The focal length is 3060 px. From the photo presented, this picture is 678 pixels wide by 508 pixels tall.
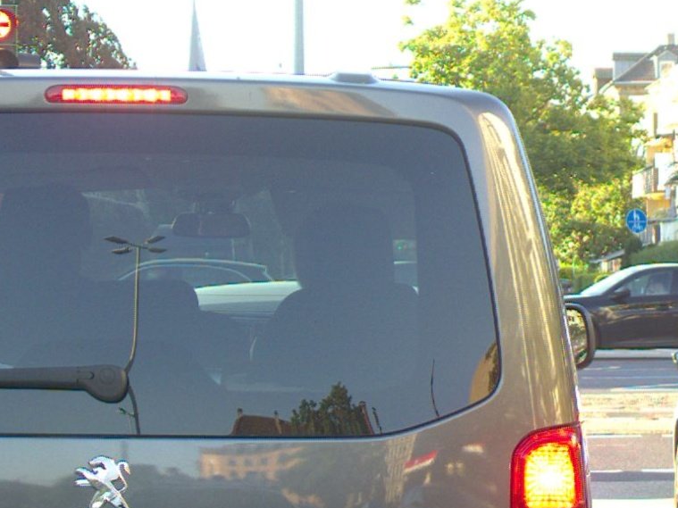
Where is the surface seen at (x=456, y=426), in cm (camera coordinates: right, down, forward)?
(21, 31, 544)

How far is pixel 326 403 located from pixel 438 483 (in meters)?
0.25

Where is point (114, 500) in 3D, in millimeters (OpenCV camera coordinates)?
(-397, 433, 5410)

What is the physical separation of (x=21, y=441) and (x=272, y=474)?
457mm

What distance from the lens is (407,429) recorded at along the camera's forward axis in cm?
550

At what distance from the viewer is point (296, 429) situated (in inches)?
216

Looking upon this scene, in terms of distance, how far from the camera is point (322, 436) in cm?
543

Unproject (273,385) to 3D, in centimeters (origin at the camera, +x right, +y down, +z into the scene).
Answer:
(-12, 23, 549)

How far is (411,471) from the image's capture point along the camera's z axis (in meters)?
5.45

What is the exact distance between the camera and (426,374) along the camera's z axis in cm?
562

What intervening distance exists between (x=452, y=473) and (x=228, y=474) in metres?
0.40

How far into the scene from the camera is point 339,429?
553 centimetres

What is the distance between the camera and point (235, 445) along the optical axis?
5.47 metres

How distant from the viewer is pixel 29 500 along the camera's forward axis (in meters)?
5.50

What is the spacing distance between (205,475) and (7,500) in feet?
1.18

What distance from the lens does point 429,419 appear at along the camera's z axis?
5532 millimetres
